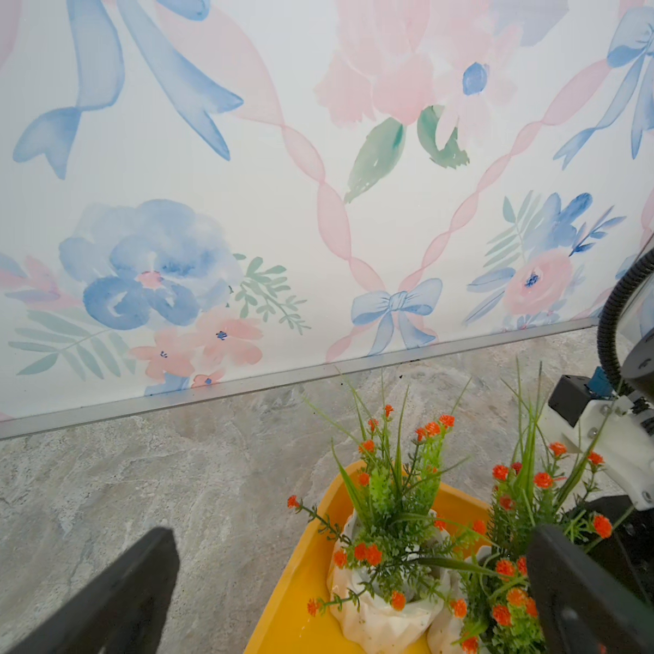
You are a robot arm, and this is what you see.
Q: In image terms, is the potted gypsophila seen at (497,607) left of the end effector?
A: no
Q: Estimate how much forward motion is left before the fingertips draw even with the potted gypsophila seen at (497,607). Give it in cm.
A: 5.4
Q: How far should the fingers shift up or down, in the wrist frame, to be in line with the red-blossomed pot seen at (385,630)? Give it in cm. Use signs: + is down.
A: 19.6
Q: Question for the scene: gripper goes 3 cm ahead in its facing direction — is the red-blossomed pot seen at (385,630) still beyond it?
A: yes
